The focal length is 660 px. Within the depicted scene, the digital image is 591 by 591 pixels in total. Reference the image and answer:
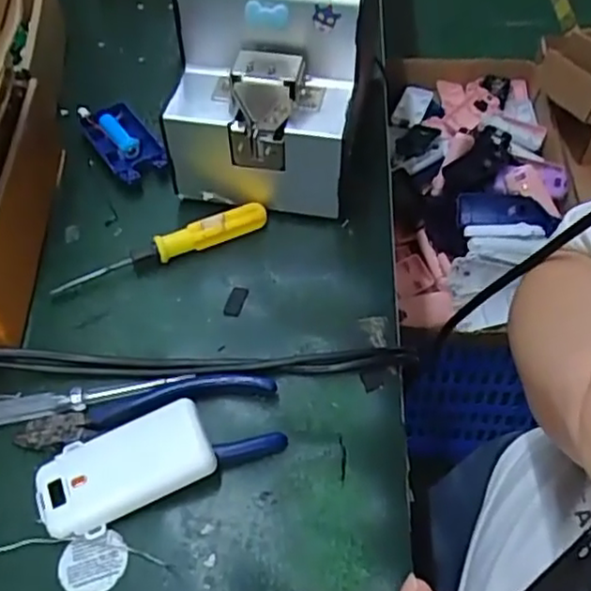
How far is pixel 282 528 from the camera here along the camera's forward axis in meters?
0.354

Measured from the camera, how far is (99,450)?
1.196ft

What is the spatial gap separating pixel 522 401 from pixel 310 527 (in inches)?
28.91

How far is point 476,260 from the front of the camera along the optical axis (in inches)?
31.07

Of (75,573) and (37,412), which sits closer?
(75,573)

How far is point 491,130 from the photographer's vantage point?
0.947m

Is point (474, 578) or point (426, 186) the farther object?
point (426, 186)

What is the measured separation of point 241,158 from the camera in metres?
0.450

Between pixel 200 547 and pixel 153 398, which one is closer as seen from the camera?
pixel 200 547

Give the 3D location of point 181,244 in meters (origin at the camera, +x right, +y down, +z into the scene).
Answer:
(-0.079, -0.036, 0.458)

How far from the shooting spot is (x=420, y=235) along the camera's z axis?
86.3 cm

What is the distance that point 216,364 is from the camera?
1.334 feet

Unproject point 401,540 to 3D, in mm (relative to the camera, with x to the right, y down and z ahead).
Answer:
(55, 127, 348)

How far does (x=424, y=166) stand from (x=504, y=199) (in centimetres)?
13.5

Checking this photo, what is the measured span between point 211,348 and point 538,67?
846mm

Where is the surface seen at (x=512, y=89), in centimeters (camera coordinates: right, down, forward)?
(35.5, -33.7, 107.0)

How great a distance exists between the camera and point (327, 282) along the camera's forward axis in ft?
1.473

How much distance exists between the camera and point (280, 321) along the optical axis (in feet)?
1.405

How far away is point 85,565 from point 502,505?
24.9cm

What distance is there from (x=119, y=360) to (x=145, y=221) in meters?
0.123

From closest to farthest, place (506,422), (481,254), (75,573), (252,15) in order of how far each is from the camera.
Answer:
(75,573), (252,15), (481,254), (506,422)

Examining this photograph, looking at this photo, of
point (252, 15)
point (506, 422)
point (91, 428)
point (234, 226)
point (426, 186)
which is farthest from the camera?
point (506, 422)

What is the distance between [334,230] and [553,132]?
2.060 ft
